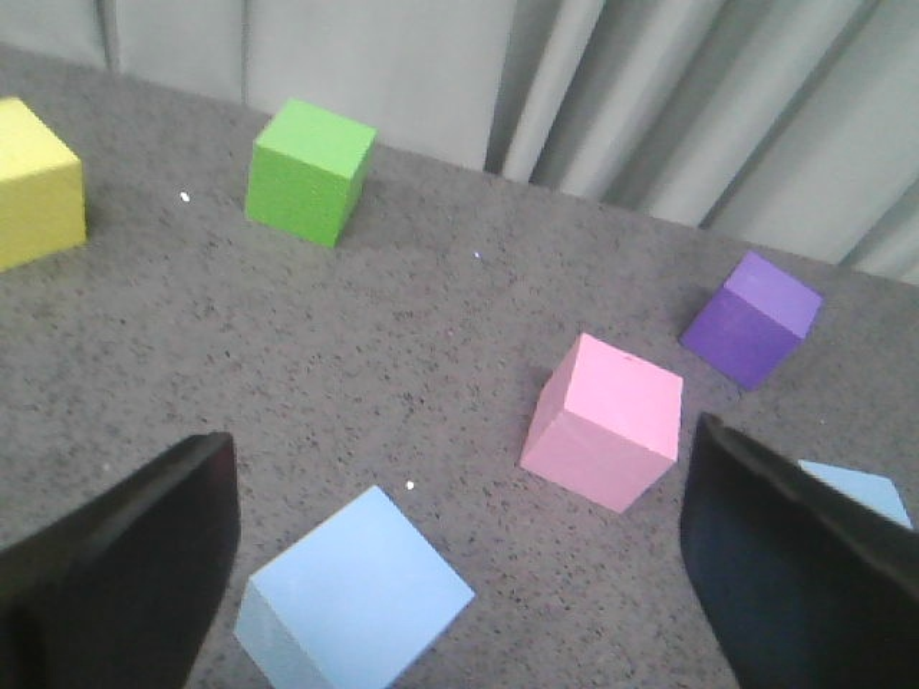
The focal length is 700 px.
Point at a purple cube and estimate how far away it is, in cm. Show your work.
Position in the image: (761, 315)
Edges: (718, 369), (789, 275)
Size in pixels = √((789 − 718)² + (369 − 275)²) = 118 px
True size ≈ 8.2 cm
Depth = focal length × true size ÷ size in pixels = 700 × 8.2 ÷ 118 = 48.6 cm
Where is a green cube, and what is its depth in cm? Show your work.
Position in the image: (310, 154)
Edges: (285, 228), (327, 112)
Size in pixels = √((327 − 285)² + (228 − 112)²) = 123 px
True size ≈ 8.0 cm
Depth = focal length × true size ÷ size in pixels = 700 × 8.0 ÷ 123 = 45.5 cm
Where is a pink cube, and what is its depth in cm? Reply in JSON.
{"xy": [605, 429], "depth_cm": 35.0}
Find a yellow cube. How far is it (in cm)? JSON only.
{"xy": [43, 216], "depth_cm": 36.9}
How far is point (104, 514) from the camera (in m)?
0.076
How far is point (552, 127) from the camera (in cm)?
59.8
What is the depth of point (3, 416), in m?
0.322
